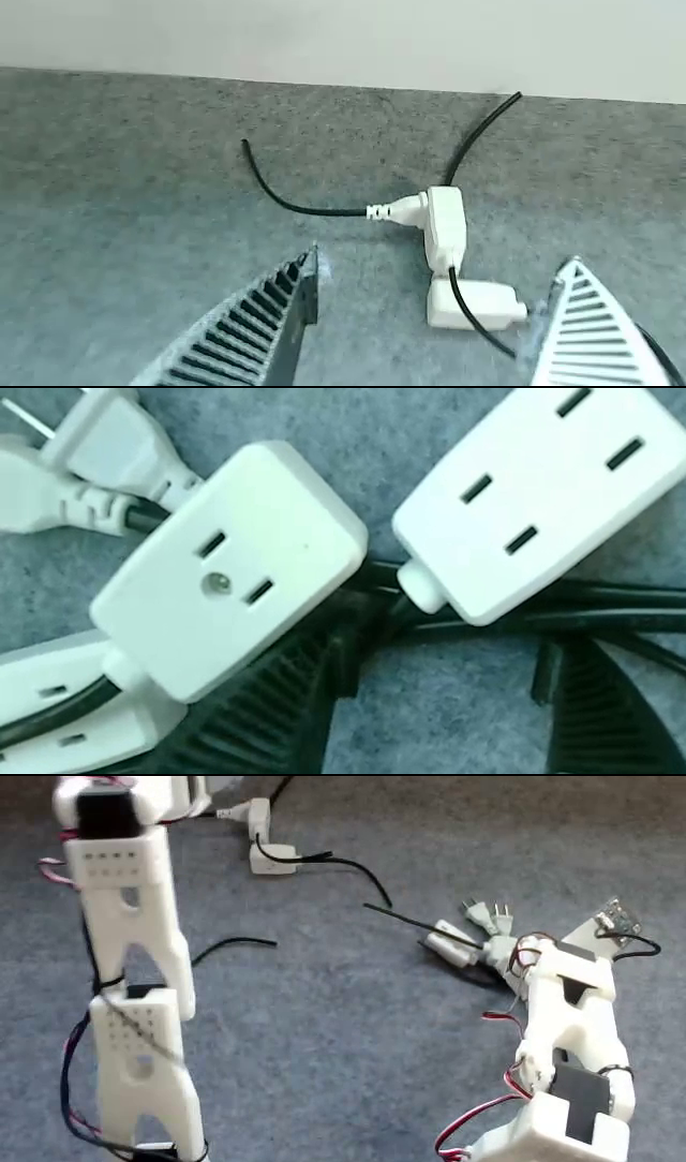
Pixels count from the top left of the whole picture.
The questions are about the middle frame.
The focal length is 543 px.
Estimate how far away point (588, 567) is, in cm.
15.0
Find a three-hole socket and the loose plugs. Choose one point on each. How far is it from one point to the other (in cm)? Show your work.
Three-hole socket: at (230, 564), depth ≈ 12.3 cm
Loose plugs: at (103, 437), depth ≈ 15.8 cm
Difference across the image ≈ 5.8 cm
Depth difference = 15.8 - 12.3 = 3.5 cm
Total distance = √(difference across the image² + depth difference²) = √(5.8² + 3.5²) = 6.8 cm
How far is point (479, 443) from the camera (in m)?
0.114
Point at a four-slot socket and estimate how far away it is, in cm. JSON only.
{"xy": [549, 474], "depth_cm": 11.1}
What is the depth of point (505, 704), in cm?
16.2
